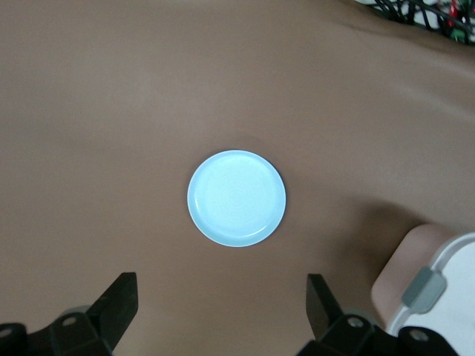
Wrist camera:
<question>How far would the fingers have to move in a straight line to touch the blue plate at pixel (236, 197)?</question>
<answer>The fingertips are 392 mm from the blue plate at pixel (236, 197).</answer>
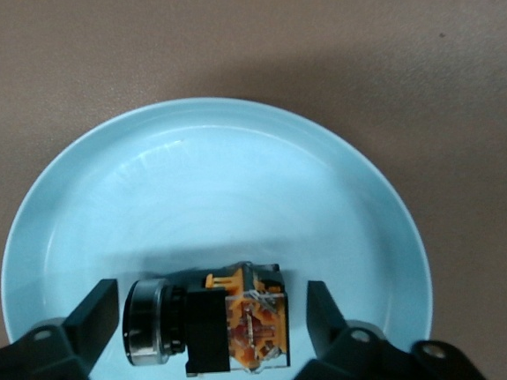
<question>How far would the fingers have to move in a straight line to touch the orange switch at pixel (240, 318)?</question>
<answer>The fingertips are 30 mm from the orange switch at pixel (240, 318).</answer>
